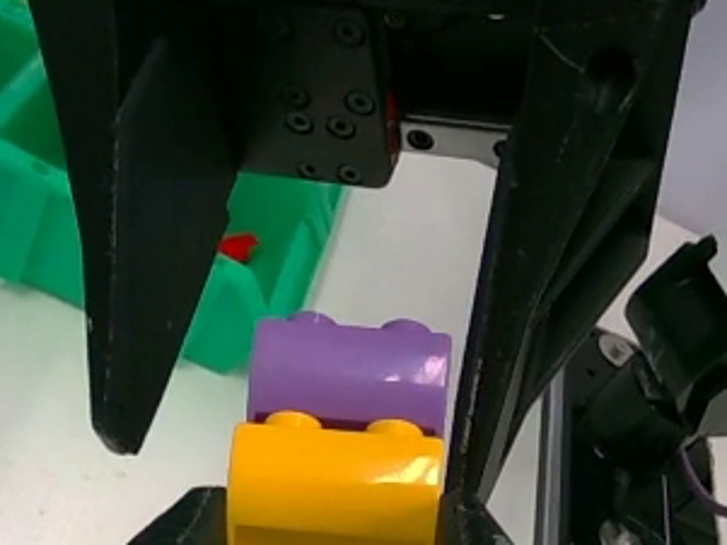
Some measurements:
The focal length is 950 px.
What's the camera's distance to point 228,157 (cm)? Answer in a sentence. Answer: I'd say 21.2 cm.
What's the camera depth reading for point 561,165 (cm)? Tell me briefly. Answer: 14.9 cm from the camera.
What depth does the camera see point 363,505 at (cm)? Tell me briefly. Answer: Roughly 13.2 cm.
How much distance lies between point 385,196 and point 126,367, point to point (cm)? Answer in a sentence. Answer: It's about 50.7 cm.
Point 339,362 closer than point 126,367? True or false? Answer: True
